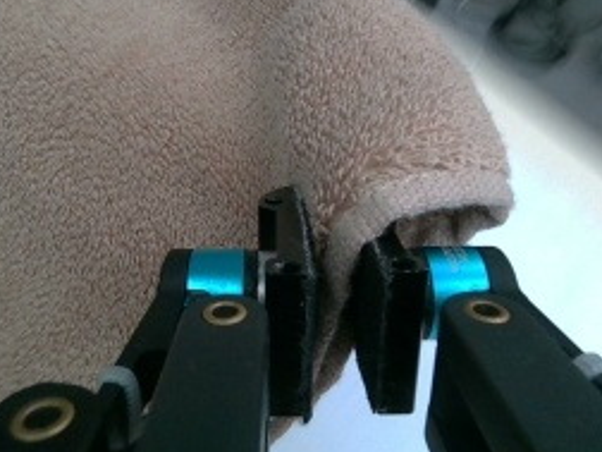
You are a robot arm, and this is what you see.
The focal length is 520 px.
Prompt: Please tell me the depth of the hem seen at 409,211 as seen from the camera. No need to be exact. Tell me briefly.
Response: Its depth is about 10 cm.

Prompt: Check if the spot at 366,151 is closer to camera than the spot at 189,170. (yes/no)
Response: Yes.

Prompt: Seen from the camera, which is farther off, the spot at 220,170 or the spot at 464,271? Tell me briefly.
Response: The spot at 220,170, I'd say.

